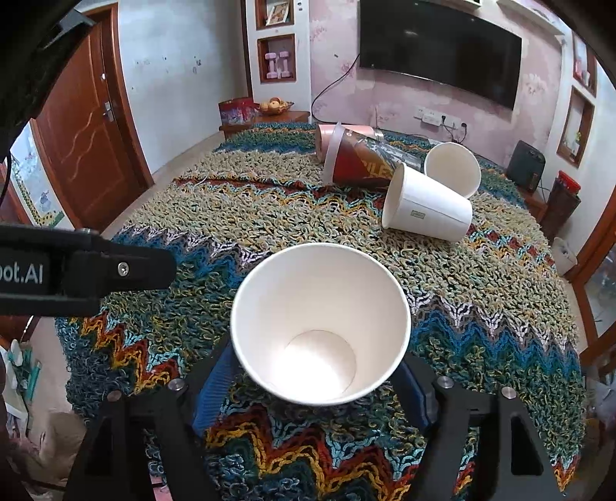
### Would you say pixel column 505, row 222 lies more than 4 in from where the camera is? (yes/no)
Yes.

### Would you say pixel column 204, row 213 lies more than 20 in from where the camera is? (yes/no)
No.

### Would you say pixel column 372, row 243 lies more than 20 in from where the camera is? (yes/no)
No.

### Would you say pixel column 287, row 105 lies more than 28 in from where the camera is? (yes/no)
Yes.

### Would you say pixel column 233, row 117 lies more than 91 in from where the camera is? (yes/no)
No.

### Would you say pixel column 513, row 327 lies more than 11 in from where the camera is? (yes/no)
No.

